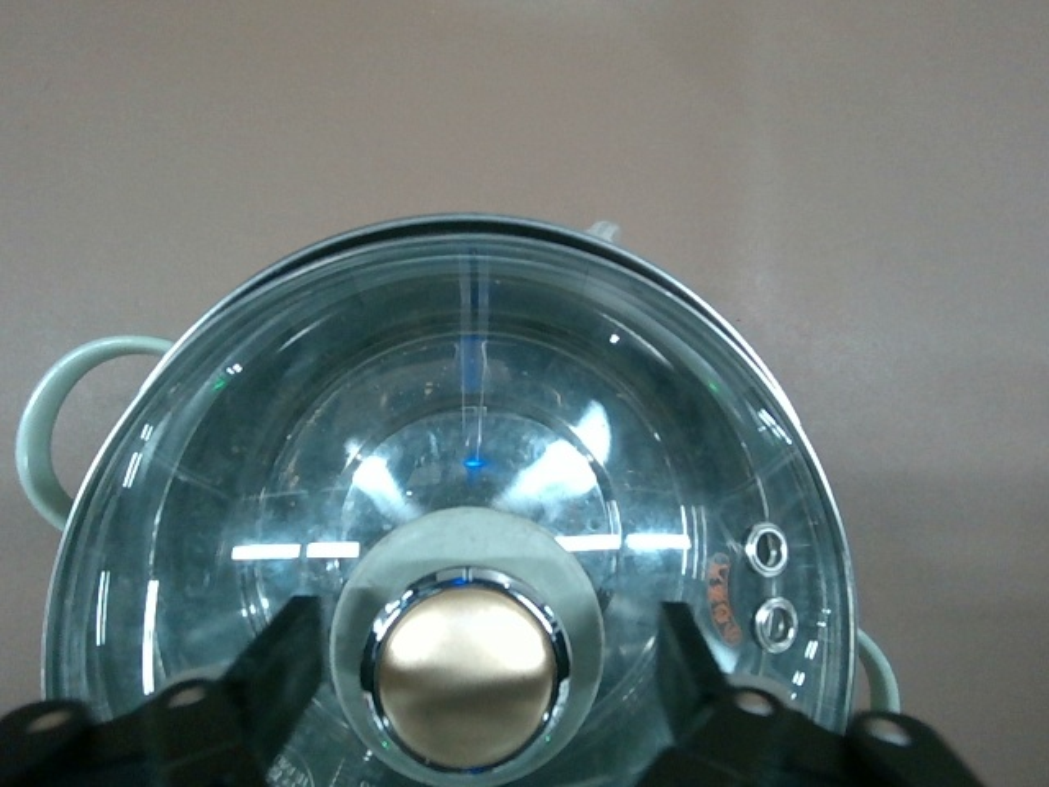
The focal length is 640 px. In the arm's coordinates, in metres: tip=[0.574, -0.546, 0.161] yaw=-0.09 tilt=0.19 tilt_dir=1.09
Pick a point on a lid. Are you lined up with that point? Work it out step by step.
Lid: pixel (231, 479)
Going straight down, the gripper lands at: (489, 640)
Gap right in the image ≈ -0.086 m
Gap up in the image ≈ 0.041 m
Image right, in the arm's axes = (cos(yaw), sin(yaw)) = (cos(-0.09), sin(-0.09)) = (0.996, -0.090)
Image up, in the arm's axes = (-sin(yaw), cos(yaw)) = (0.090, 0.996)
Move = gap right * image right + gap up * image up = -0.086 * (0.996, -0.090) + 0.041 * (0.090, 0.996) = (-0.082, 0.049) m
Target = tip + move = (0.574, -0.546) + (-0.082, 0.049) = (0.492, -0.497) m
Distance to move = sqrt((-0.082)^2 + 0.049^2) = 0.096 m
Lined up (within 0.02 m)? 0.096 >= 0.02, so no
